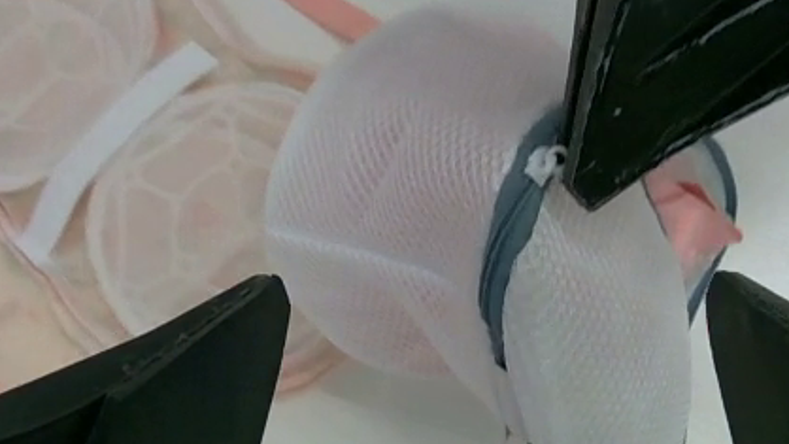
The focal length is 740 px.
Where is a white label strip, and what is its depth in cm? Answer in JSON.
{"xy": [187, 65], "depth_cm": 39.8}
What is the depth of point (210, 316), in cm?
11.8
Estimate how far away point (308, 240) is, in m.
0.258
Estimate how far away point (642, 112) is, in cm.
18.1
